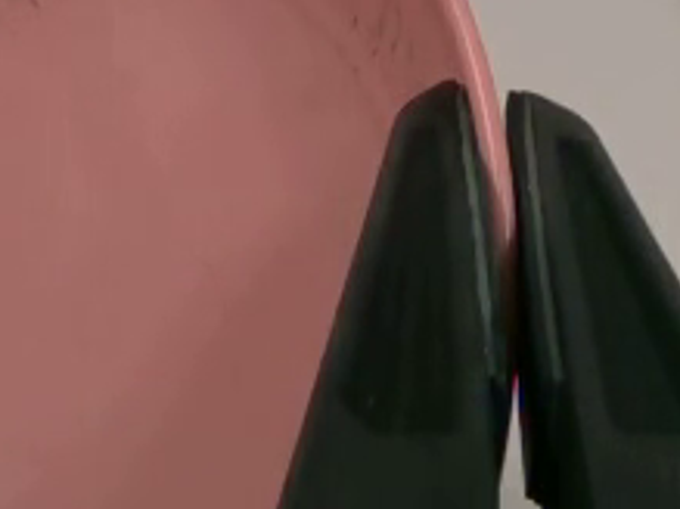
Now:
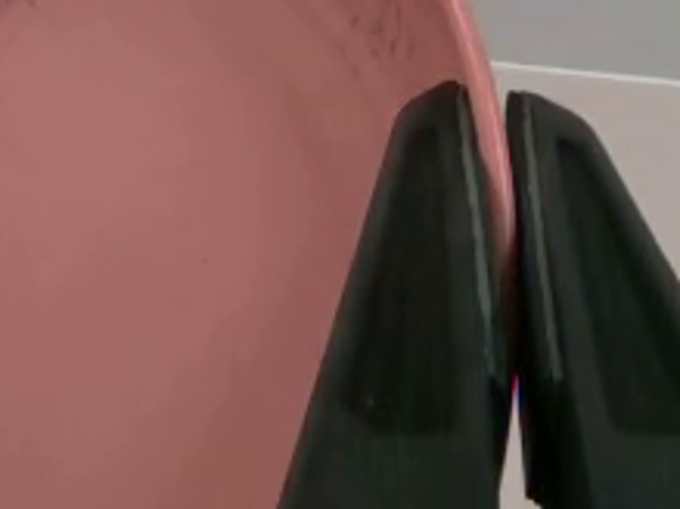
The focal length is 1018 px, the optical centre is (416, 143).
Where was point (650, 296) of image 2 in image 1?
on the gripper
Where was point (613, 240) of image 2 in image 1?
on the gripper
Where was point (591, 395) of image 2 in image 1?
on the gripper
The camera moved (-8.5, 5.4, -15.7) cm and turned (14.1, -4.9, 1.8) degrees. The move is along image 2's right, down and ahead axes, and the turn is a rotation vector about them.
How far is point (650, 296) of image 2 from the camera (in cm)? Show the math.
Match in image 1: it moves with the camera, so can't triangulate
Depth by eye ≈ 9.0 cm
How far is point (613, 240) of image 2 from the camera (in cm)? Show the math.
Match in image 1: it moves with the camera, so can't triangulate
Depth by eye ≈ 9.8 cm
